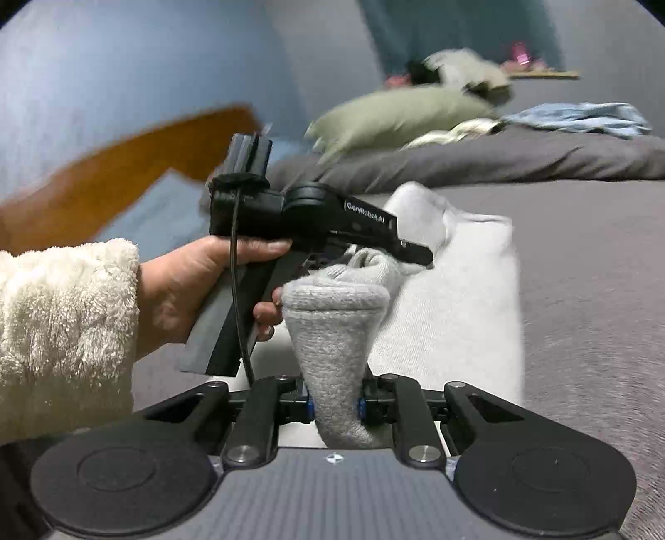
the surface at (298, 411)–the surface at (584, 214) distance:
62 cm
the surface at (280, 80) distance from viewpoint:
239 cm
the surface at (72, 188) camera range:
107 cm
